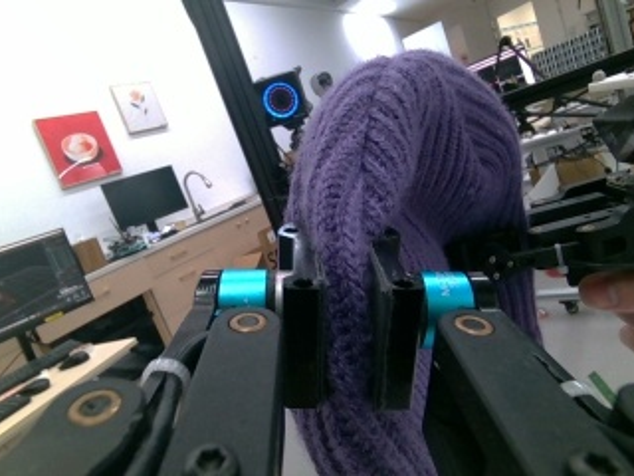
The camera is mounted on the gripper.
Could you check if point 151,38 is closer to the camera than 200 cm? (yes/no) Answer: no
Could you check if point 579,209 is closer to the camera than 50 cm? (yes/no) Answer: yes
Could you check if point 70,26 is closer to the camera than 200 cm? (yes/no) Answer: no
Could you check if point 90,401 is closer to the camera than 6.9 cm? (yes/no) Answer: yes
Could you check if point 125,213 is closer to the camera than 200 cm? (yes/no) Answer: no
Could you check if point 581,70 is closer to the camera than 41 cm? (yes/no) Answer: no
